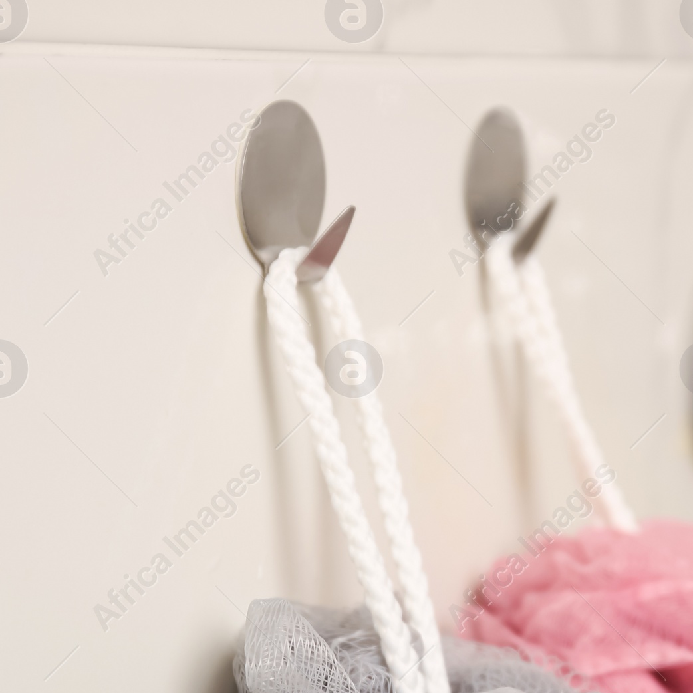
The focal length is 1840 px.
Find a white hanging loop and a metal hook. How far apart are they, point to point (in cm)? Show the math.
White hanging loop: at (346, 493), depth ~ 35.7 cm
Metal hook: at (286, 191), depth ~ 35.9 cm
Difference across the image ~ 6.0 cm
Depth difference = 35.9 - 35.7 = 0.2 cm
Distance = sqrt(difference across the image**2 + depth difference**2) = sqrt(6.0**2 + 0.2**2) = 6.0 cm
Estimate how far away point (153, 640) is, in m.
0.34
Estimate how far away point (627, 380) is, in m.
0.50
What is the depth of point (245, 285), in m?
0.35
